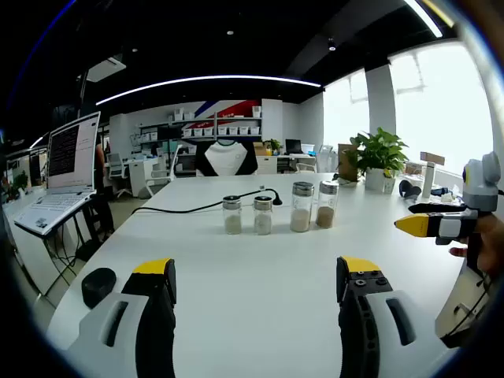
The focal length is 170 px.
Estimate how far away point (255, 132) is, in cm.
499.6
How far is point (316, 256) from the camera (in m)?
0.311
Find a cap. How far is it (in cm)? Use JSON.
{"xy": [302, 188], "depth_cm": 38.9}
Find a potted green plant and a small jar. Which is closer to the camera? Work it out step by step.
Potted green plant: pixel (380, 159), depth ≈ 70.4 cm
Small jar: pixel (263, 204), depth ≈ 38.6 cm
Depths: 38.6 < 70.4
Closer to the camera: small jar
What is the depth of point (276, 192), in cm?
60.0
